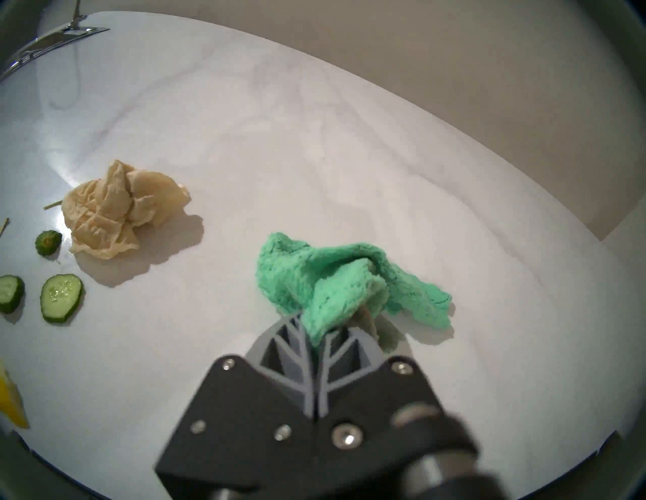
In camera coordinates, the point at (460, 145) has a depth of 0.46 m.
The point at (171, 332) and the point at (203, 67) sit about 0.43 m from each other.
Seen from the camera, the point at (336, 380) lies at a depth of 0.07 m.
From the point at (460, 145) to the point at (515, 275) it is 0.32 m.
